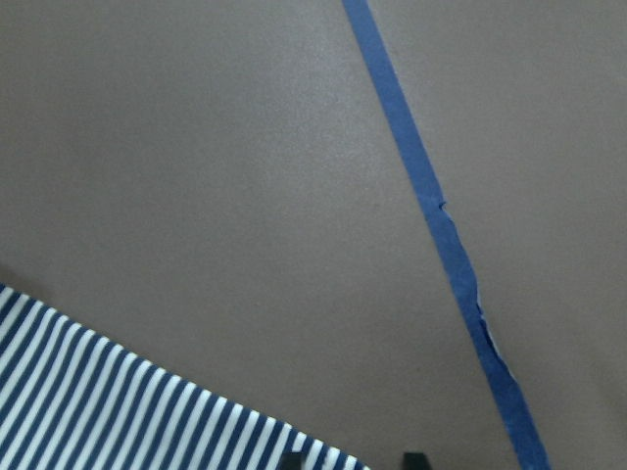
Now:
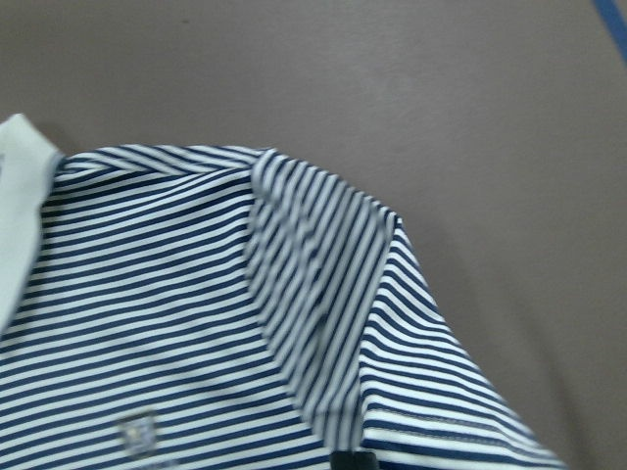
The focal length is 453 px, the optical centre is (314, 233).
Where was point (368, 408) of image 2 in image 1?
out of view
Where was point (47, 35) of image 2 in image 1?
out of view
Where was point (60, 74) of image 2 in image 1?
out of view
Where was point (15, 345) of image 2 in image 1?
out of view
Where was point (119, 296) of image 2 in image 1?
out of view
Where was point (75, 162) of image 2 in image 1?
out of view
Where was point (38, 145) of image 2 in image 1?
out of view
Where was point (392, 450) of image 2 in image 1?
out of view
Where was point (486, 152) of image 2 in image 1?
[214, 253]
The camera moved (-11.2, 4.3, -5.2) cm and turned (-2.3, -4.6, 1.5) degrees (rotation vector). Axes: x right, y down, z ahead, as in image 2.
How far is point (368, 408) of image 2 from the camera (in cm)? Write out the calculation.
Match in image 1: out of view, so can't triangulate
Estimated depth ≈ 16.0 cm
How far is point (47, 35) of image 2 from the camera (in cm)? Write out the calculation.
Match in image 1: out of view, so can't triangulate
Estimated depth ≈ 27.8 cm
